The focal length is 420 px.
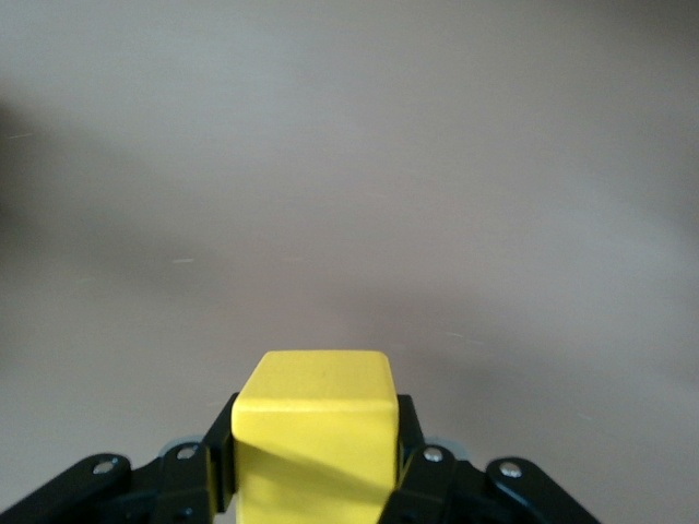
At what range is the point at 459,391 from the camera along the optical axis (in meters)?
0.41

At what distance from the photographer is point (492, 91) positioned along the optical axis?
359 mm

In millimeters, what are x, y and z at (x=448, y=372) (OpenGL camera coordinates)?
(92, -104, -403)

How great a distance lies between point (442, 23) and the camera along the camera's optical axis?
13.84 inches

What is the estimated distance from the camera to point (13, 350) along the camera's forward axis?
1.394 feet

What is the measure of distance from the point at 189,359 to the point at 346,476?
330mm

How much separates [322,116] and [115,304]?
0.884 ft

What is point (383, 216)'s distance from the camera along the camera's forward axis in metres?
0.38

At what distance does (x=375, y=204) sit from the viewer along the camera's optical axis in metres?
0.38

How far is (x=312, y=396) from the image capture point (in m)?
0.13

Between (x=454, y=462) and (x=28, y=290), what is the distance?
460 mm

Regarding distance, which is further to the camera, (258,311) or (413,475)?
(258,311)

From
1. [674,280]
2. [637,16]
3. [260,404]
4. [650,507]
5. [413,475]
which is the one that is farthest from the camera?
[650,507]

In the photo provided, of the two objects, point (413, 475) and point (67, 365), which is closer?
point (413, 475)

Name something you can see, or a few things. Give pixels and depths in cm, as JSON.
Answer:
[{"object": "small bright yellow cube", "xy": [317, 431], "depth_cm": 12.6}]

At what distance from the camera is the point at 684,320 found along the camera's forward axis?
0.38 metres

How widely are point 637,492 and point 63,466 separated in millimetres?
589

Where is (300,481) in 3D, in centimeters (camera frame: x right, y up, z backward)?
(-1.6, -6.7, -12.9)
